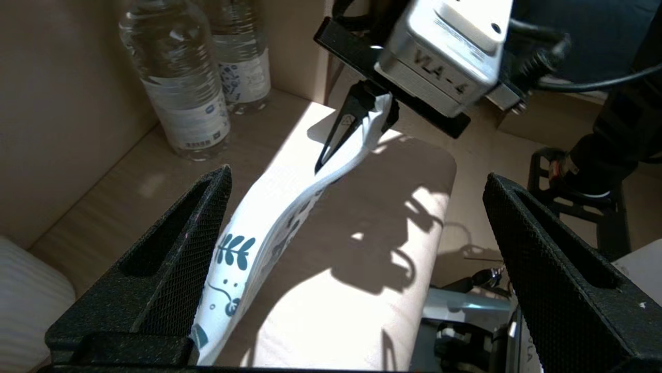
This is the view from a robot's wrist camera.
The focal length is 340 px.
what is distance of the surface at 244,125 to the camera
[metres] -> It's 0.404 m away.
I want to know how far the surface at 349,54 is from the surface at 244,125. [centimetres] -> Roughly 22.2 cm in a straight line.
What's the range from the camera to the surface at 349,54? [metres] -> The depth is 0.216 m.
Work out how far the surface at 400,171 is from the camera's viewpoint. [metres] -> Its depth is about 0.394 m.
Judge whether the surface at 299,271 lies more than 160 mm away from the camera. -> Yes.
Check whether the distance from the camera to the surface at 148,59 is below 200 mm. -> No.
